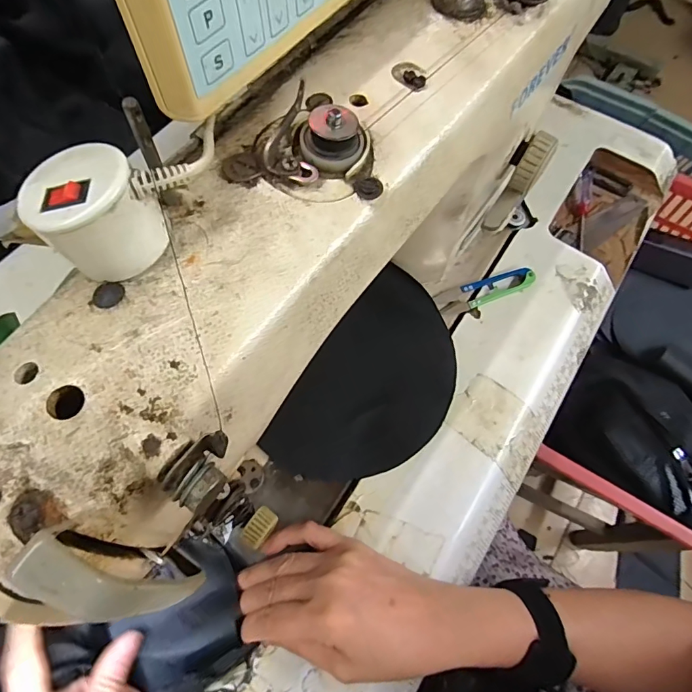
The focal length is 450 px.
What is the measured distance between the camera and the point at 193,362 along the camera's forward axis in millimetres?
155

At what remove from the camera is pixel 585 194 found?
50.7cm

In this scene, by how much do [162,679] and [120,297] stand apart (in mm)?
264

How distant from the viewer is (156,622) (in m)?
0.301

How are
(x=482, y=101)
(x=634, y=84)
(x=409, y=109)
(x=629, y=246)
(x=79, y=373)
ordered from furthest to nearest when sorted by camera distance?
(x=634, y=84), (x=629, y=246), (x=482, y=101), (x=409, y=109), (x=79, y=373)

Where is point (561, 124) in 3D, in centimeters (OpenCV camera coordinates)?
(23.8, -24.4, 49.6)

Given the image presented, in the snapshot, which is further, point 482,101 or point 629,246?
point 629,246

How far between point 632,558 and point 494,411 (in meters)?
0.887

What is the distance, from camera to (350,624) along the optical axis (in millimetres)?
264

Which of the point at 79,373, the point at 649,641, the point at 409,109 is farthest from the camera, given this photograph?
the point at 649,641

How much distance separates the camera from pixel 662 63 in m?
1.616

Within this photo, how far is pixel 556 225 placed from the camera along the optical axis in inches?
19.45

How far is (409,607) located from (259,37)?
316mm

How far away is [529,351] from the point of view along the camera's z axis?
1.334 feet

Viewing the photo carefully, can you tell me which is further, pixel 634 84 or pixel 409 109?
pixel 634 84

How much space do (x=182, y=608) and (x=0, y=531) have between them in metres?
0.214

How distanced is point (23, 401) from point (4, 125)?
650 mm

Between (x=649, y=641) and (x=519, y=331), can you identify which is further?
(x=519, y=331)

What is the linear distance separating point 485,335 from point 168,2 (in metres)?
0.338

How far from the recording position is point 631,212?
502 millimetres

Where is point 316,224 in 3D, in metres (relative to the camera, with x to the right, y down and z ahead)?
(-0.012, -0.049, 0.180)

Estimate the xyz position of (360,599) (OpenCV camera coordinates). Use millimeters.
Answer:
(9, 152, 274)

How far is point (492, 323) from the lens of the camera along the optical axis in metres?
0.416
